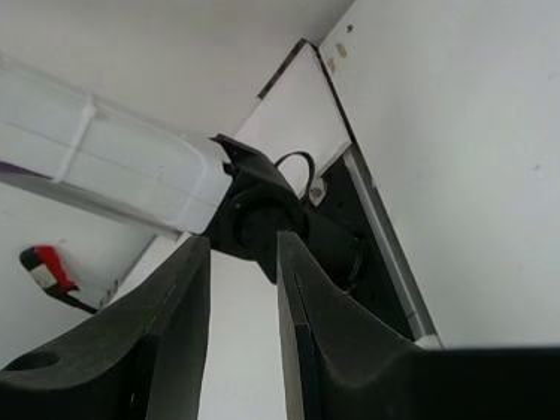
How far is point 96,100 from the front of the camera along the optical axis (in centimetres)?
35.6

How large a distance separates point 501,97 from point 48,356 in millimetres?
398

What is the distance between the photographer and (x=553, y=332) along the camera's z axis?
0.331 m

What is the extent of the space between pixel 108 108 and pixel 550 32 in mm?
298

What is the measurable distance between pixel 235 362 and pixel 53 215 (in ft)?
1.409

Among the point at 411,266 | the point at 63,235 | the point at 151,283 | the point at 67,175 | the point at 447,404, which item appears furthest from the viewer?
the point at 63,235

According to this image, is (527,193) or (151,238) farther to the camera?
(151,238)

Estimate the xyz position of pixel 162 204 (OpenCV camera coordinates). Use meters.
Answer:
(-0.078, -0.004, 0.386)

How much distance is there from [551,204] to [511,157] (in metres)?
0.048

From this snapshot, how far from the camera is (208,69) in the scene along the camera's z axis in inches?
27.09

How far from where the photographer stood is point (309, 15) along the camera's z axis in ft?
2.173

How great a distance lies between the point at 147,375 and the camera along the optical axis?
0.081 m

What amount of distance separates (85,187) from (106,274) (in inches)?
25.28

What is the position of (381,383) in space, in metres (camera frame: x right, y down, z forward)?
(0.007, 0.012, 0.041)

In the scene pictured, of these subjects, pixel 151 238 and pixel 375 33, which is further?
pixel 151 238

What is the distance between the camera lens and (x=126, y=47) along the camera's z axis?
646mm

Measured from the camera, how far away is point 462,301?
0.389m

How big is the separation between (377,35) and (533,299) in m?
0.320

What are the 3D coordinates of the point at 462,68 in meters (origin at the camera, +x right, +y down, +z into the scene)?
(0.142, -0.111, 0.458)

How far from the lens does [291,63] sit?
696 mm

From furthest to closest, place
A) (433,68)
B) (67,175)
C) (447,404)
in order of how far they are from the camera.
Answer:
(433,68), (67,175), (447,404)

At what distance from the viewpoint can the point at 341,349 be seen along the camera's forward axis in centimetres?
7.8

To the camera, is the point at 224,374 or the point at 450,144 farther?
the point at 224,374
